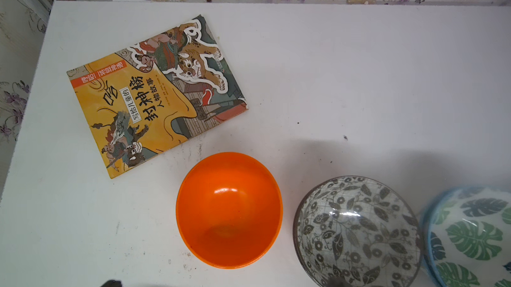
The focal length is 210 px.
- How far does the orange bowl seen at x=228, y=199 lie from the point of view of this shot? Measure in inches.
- about 11in
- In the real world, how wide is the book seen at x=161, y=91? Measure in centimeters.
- about 23cm
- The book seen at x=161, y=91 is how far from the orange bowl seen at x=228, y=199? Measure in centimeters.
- about 19cm
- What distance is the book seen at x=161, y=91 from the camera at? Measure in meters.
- about 0.33m
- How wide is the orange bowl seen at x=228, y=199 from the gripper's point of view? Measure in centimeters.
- about 11cm
